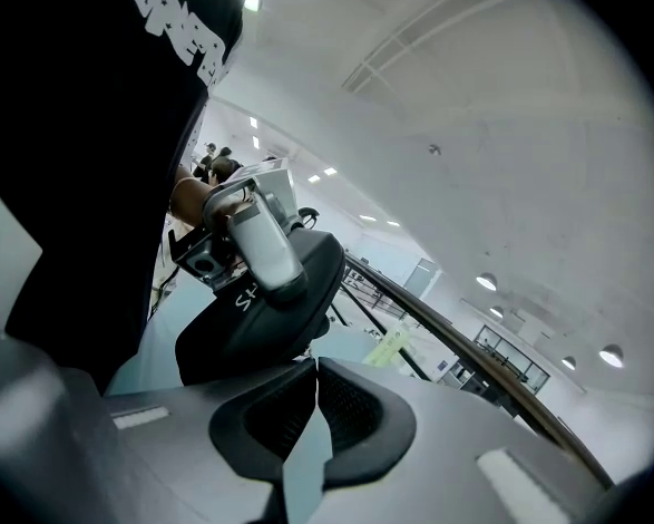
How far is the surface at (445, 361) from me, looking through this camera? About 195.8 in.
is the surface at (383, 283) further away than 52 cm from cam yep
